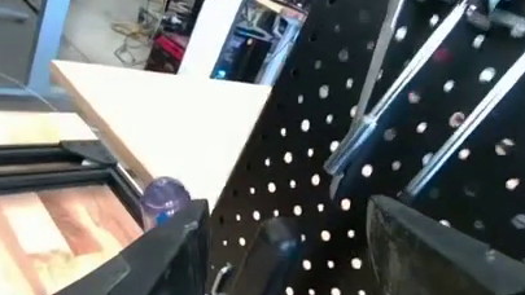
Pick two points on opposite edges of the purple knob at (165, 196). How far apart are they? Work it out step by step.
Actual span ≈ 2.7 cm
Endpoints: (142, 213), (182, 184)
Span in pixels = √((182 - 142)² + (213 - 184)²) = 49 px
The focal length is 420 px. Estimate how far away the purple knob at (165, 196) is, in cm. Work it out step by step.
Distance from the camera = focal length × actual span / span in pixels = 420 × 2.7 / 49 = 23.1 cm
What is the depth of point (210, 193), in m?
0.663
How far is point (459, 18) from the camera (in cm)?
19.3
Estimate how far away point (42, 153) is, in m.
0.543
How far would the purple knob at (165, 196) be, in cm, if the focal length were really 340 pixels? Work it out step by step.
Distance from the camera = focal length × actual span / span in pixels = 340 × 2.7 / 49 = 18.7 cm
